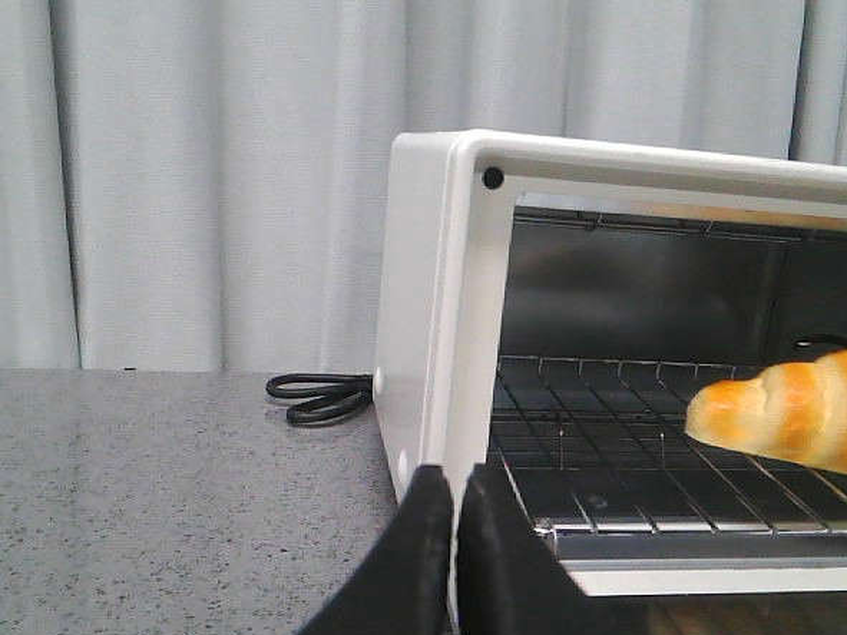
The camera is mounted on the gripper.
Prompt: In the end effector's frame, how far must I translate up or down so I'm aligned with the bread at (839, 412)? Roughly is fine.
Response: down by 7 cm

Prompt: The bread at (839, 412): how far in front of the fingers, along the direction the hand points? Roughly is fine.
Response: 16 cm

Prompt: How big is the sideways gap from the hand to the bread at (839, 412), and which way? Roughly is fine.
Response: right by 16 cm

